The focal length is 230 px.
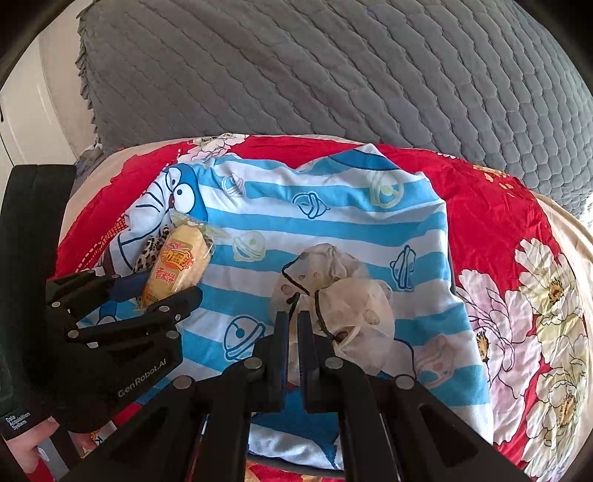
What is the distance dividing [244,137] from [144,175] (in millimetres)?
183

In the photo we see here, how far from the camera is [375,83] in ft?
0.95

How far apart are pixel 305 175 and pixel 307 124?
0.24 meters

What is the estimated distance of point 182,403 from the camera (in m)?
0.05

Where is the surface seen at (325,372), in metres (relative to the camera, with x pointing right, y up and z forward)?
(0.010, -0.039, 0.071)

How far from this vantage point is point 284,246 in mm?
210

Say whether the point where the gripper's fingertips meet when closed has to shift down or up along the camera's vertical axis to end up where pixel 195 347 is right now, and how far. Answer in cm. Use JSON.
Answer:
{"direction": "down", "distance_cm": 3.6}

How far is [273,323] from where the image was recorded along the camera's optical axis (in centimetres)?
16.8

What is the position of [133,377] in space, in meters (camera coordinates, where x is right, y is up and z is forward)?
(-0.070, -0.052, 0.071)

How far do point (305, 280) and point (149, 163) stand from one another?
37.2 cm

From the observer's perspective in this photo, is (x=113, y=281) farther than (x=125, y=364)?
Yes

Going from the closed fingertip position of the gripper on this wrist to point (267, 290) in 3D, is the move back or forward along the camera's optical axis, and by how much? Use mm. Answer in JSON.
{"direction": "forward", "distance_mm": 55}

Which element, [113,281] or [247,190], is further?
[247,190]

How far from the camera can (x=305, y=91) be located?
0.33 meters

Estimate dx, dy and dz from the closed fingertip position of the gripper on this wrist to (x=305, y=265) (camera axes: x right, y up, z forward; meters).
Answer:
(0.006, 0.032, 0.027)

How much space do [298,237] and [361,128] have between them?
0.942 feet

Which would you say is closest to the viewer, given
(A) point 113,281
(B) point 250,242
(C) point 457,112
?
(A) point 113,281

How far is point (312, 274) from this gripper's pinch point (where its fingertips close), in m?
0.03

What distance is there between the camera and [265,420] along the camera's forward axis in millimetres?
124

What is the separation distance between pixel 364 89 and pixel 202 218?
1.124ft

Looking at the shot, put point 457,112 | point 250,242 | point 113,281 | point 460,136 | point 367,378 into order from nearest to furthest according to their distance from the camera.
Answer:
point 367,378 → point 113,281 → point 250,242 → point 457,112 → point 460,136

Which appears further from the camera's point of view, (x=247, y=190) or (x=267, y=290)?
(x=247, y=190)

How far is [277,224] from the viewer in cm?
22.7

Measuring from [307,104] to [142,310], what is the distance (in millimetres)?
405

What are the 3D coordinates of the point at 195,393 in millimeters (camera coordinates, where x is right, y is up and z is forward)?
(-32, -44, 59)

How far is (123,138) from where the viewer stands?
0.43 meters

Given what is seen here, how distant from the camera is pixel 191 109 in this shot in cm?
37.5
